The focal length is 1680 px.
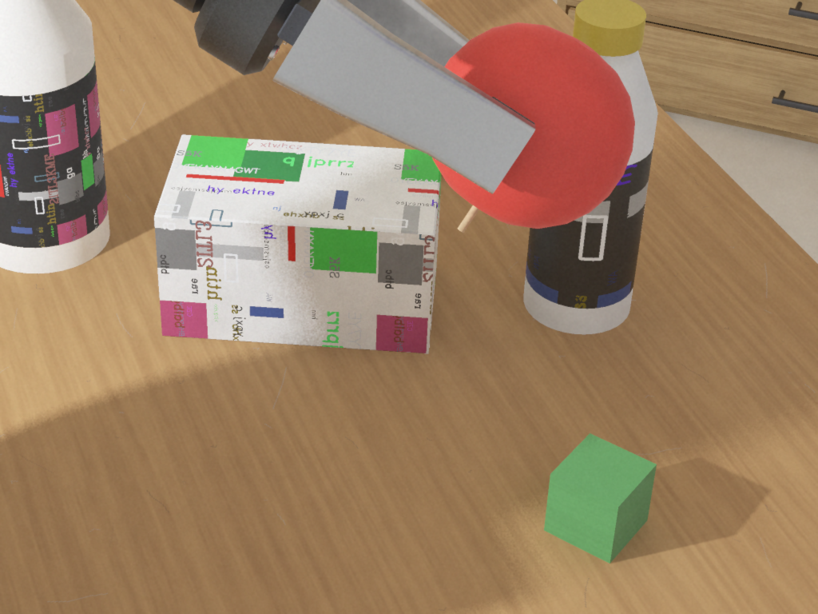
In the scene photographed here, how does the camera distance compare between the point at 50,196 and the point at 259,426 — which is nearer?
the point at 259,426

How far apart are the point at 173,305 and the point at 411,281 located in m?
0.109

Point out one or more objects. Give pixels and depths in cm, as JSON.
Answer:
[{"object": "cube", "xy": [599, 497], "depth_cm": 64.8}]

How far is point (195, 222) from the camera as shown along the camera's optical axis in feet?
2.395

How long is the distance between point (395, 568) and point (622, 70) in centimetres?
23.1

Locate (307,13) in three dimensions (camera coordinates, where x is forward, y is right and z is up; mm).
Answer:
(478, -29, 84)

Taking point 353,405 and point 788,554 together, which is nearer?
point 788,554

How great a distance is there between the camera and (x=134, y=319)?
779 mm

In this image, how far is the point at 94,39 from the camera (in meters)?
0.996

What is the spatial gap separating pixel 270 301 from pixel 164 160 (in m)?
0.171

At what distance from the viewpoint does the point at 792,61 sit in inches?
99.18

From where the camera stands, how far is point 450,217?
2.812 feet

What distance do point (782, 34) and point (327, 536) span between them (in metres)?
1.987

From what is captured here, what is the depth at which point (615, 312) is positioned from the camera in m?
0.781

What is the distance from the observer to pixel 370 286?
744 mm

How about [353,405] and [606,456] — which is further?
[353,405]

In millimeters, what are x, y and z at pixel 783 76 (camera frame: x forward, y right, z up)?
(2537, 567, 349)

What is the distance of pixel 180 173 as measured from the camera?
757mm
